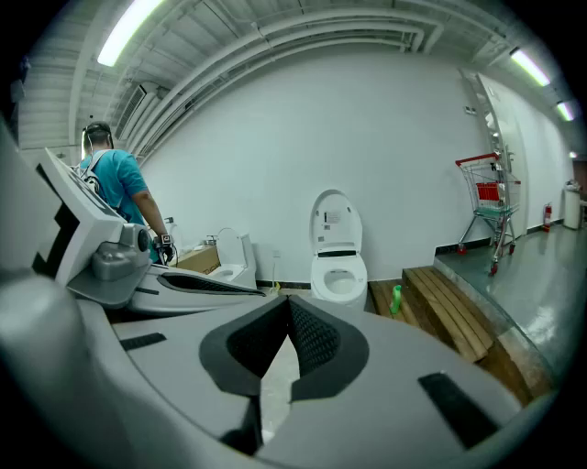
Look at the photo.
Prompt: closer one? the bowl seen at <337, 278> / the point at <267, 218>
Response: The bowl seen at <337, 278>

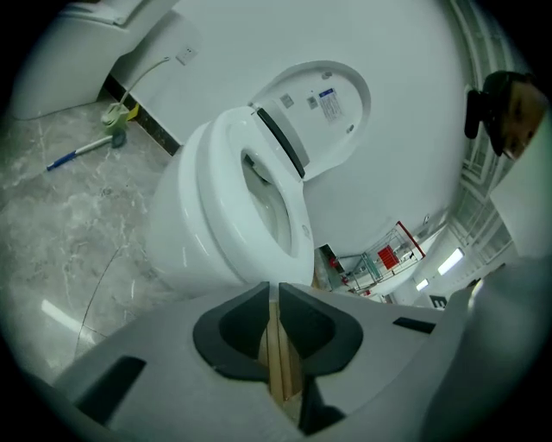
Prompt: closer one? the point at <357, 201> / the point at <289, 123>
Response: The point at <289, 123>

